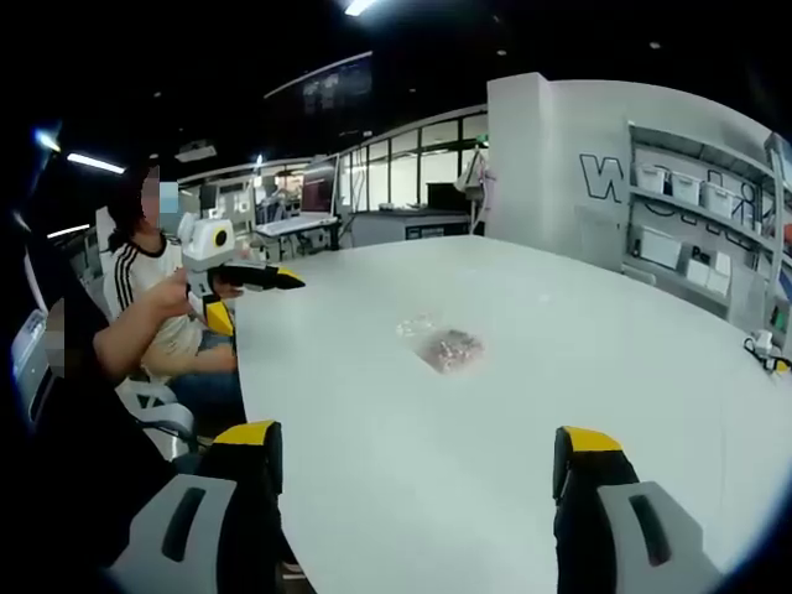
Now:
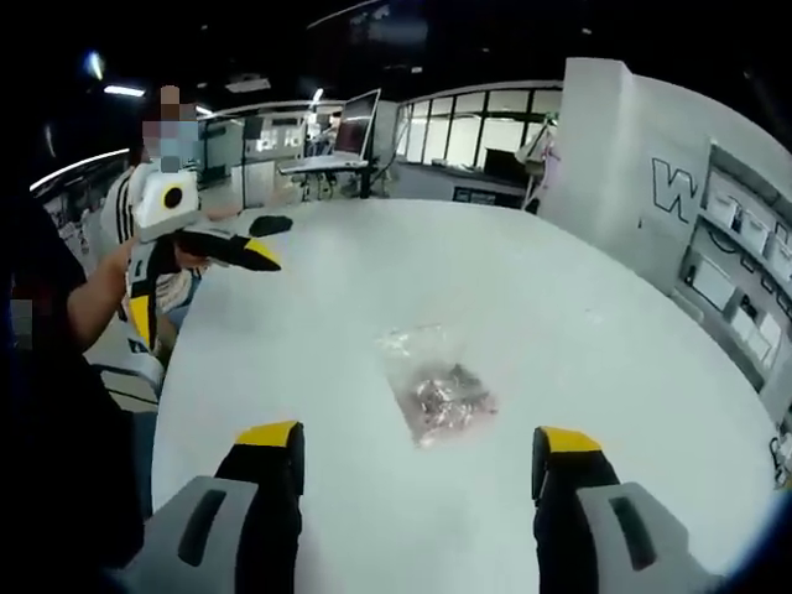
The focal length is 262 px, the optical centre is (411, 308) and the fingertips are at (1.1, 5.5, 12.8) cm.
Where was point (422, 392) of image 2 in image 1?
[434, 345]
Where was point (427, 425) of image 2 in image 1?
[444, 359]
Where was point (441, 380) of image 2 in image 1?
[444, 339]
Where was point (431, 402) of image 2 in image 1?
[442, 347]
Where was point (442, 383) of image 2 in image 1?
[445, 340]
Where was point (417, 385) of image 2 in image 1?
[429, 343]
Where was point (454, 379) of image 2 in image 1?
[451, 335]
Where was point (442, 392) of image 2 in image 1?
[446, 343]
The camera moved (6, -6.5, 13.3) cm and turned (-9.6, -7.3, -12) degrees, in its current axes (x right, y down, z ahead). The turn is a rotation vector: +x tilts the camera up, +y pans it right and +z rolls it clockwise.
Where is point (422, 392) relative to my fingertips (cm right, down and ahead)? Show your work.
Match in image 1: (434, 345)
Lens distortion: small
Without the rotation = (434, 345) rotated by (9.6, 7.3, 12) degrees = (464, 309)
Parallax in y = 309 - 392 = -83 px
Pixels from centre = 309 - 308 = 1 px
Depth = (focal length * move down - pixels from centre * move ahead) / parallax = (262 * (-6.5) - 1 * 13.3) / (-83) = (-1703 - 13.3) / (-83) = -1716.3 / (-83) = 20.7 cm
Right of the camera ≈ 0.9 cm
Down from the camera ≈ 6.9 cm
From the fingertips = (right, down, depth) - fingertips = (0.9, 6.9, 20.7) - (1.1, 5.5, 12.8) = (-0.2, 1.4, 7.9) cm
Is that point where the fingertips would close? no
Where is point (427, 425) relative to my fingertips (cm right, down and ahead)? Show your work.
Match in image 1: (444, 359)
Lens distortion: small
Without the rotation = (444, 359) rotated by (9.6, 7.3, 12) degrees = (471, 325)
Parallax in y = 325 - 425 = -100 px
Pixels from centre = 325 - 308 = 17 px
Depth = (focal length * move down - pixels from centre * move ahead) / parallax = (262 * (-6.5) - 17 * 13.3) / (-100) = (-1703 - 226.1) / (-100) = -1929.1 / (-100) = 19.3 cm
Right of the camera ≈ 1.3 cm
Down from the camera ≈ 9.3 cm
From the fingertips = (right, down, depth) - fingertips = (1.3, 9.3, 19.3) - (1.1, 5.5, 12.8) = (0.2, 3.8, 6.5) cm
Is that point where the fingertips would close? no
